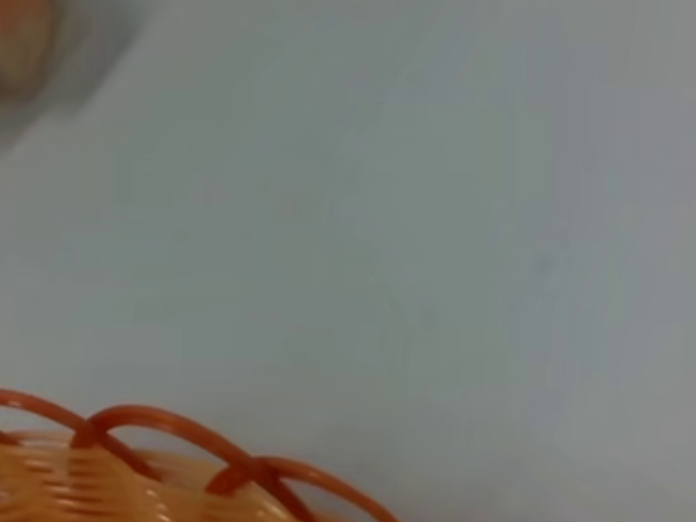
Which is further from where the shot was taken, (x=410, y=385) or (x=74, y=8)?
(x=74, y=8)

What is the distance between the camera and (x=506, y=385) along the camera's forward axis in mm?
233

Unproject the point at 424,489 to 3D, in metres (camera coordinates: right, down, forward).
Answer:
(0.016, 0.046, 0.228)

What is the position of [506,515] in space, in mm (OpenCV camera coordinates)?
(31, 50, 223)

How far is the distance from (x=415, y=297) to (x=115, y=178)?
0.080m

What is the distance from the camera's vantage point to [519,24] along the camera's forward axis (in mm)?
263

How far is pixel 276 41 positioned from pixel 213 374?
0.278 ft

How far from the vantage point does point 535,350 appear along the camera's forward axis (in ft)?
0.769

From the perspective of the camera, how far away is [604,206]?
0.798ft

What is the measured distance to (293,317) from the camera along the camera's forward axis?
0.247 metres

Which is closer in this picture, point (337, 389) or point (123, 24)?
point (337, 389)

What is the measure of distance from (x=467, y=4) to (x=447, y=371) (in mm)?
89

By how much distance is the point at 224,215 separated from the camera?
0.260 meters

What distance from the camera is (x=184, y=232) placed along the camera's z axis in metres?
0.260

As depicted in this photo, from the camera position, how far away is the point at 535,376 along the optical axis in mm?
232

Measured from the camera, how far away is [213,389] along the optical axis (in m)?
0.245

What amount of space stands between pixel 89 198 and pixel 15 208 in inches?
0.77

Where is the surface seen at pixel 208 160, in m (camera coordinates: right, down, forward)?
(-0.033, -0.024, 0.266)

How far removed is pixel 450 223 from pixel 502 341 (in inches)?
1.16

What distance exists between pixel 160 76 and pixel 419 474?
0.119 metres
